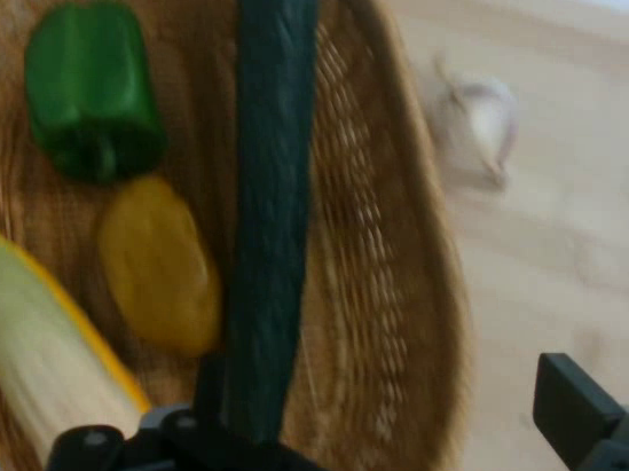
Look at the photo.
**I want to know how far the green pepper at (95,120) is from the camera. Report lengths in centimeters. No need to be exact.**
It's roughly 34 cm from the lens.

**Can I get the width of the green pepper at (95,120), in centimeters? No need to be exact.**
About 6 cm across.

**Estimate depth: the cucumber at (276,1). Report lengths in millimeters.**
Depth: 294 mm.

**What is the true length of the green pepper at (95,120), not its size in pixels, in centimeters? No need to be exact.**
I'd say 9 cm.

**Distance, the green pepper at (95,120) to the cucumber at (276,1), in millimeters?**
It's about 105 mm.

